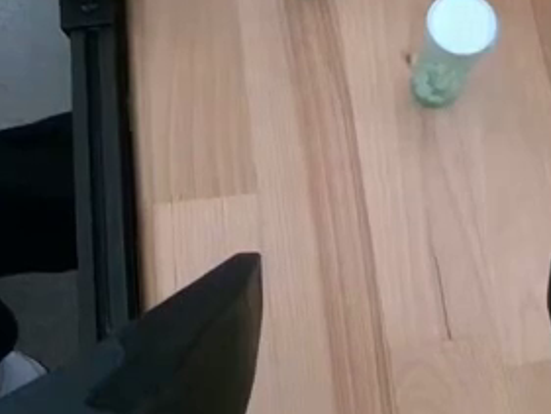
The point at (299, 114) is at a depth of twenty-nine centimetres.
The camera depth at the point at (506, 118) is twenty-eight centimetres.
The point at (361, 291) and the point at (299, 116) sit about eight centimetres from each other.
In this image, the depth of the point at (299, 116) is roughly twenty-nine centimetres.
Looking through the camera, the point at (177, 42) is about thirty-one centimetres away.
From the viewpoint of this photo, the point at (285, 4) is thirty-one centimetres away.
